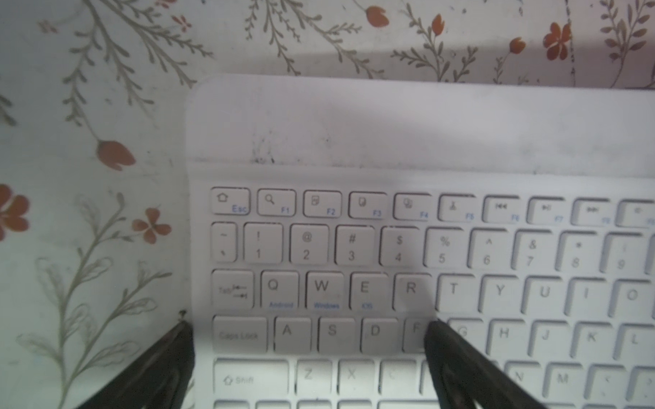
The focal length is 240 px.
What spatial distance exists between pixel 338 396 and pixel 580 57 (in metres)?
0.167

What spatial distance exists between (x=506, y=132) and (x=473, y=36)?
0.041m

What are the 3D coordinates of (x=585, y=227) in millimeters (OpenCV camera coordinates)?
(95, 8, 93)

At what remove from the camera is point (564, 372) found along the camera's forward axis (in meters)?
0.097

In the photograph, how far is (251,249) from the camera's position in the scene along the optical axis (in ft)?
0.267

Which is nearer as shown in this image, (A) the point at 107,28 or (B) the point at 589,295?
(A) the point at 107,28

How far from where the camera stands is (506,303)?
0.093 metres

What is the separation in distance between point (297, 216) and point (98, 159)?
2.65 inches

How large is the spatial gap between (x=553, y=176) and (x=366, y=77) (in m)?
0.076

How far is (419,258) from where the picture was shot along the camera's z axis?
8.9 centimetres

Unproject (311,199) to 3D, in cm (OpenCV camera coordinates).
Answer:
(-0.6, -0.2, 8.3)

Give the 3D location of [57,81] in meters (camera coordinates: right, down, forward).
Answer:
(-0.085, -0.036, 0.071)

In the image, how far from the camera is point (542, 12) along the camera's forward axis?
4.04 inches

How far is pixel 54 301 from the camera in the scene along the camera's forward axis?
0.078 meters

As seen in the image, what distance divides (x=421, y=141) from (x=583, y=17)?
0.095 meters

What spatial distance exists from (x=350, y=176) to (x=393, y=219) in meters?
0.021

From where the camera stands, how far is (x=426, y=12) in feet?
0.305

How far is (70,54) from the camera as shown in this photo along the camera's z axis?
0.232 feet

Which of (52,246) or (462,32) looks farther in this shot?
(462,32)

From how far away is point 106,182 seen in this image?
0.077 m
